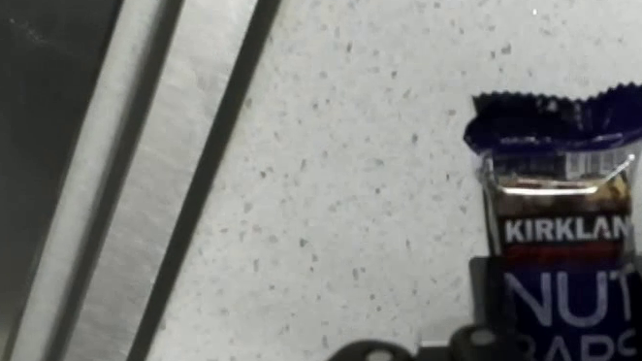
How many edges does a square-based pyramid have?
Eight edges
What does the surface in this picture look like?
It is a pale, whitish surface with small grey speckles.
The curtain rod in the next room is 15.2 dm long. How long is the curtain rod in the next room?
The curtain rod is 15.2 dm long.
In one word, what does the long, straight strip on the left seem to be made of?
Metal
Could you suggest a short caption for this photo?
A wrapped Kirkland nut bar
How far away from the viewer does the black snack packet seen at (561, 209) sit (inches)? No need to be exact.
6
